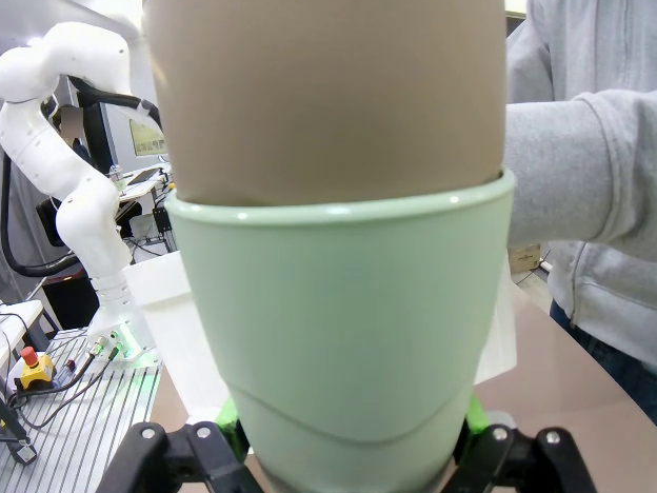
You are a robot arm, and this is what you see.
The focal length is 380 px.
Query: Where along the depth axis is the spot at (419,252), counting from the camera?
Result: About 5.3 centimeters from the camera.
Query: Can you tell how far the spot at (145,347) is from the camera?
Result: The spot at (145,347) sits about 78.3 centimeters away.
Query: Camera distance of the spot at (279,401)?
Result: The camera is 6.9 centimeters from the spot at (279,401).
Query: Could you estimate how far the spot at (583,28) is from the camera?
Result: Its depth is about 33.0 centimeters.
